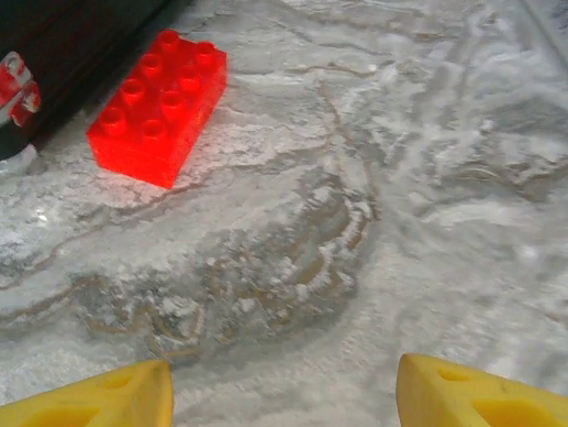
[request] Determine whether point (100, 130) is positioned farther from the camera than the black case at (4, 29).
A) Yes
B) No
[reply] A
[request] Determine whether point (433, 255) is positioned farther from the camera than point (340, 101).
A) Yes
B) No
[reply] B
[request] Determine whether point (557, 367) is positioned farther from the camera than point (427, 2).
A) Yes
B) No
[reply] B
[request] Depth estimate for point (246, 140), please.
A) 3.4in
B) 7.3in
[reply] B
[request] What is the direct line distance between point (356, 222) and the black case at (4, 29)?
A) 1.3in
B) 3.2in
C) 2.1in
D) 5.1in
[reply] D
[request] Give me the range from the camera to point (356, 222).
A) 11.1in
B) 6.7in
[reply] B
